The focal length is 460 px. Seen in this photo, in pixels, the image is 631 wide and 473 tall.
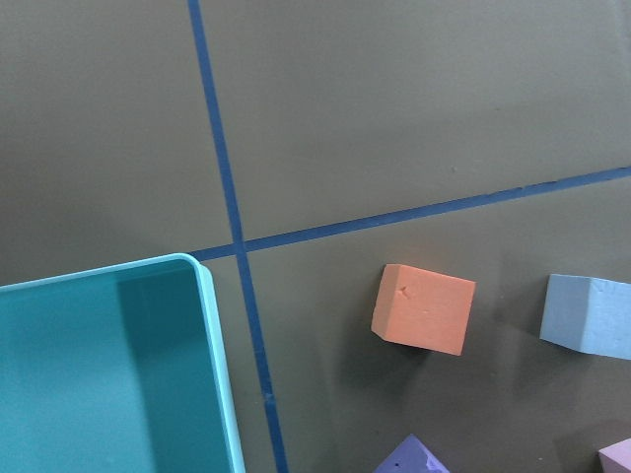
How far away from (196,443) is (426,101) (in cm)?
36.9

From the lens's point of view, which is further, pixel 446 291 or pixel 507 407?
pixel 507 407

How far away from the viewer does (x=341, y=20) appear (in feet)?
1.388

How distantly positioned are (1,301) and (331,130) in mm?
321

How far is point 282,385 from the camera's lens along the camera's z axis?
40.6 centimetres

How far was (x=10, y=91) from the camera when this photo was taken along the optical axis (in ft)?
1.297

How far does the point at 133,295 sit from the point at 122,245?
4.4cm

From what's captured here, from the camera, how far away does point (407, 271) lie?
0.362 metres

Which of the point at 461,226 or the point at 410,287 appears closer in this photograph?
the point at 410,287

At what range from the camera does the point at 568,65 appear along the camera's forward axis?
44.1cm

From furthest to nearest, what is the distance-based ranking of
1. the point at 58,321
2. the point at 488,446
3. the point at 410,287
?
the point at 488,446 → the point at 58,321 → the point at 410,287

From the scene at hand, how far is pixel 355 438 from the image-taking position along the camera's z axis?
0.410 m

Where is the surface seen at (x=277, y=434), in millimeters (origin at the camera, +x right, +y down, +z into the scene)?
(-34, 172, 404)

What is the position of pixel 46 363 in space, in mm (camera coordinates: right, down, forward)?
(-228, 105, 388)

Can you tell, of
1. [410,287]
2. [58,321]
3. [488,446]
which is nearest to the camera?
[410,287]

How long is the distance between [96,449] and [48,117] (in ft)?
0.947

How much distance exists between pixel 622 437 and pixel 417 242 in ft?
0.889

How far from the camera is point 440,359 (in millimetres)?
420

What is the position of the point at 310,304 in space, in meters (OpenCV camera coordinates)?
(-0.005, 0.059, 0.411)

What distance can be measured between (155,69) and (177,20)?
0.162 feet

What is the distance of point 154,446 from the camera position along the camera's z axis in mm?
393

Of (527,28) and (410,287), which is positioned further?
(527,28)

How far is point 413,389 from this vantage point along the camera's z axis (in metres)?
0.417
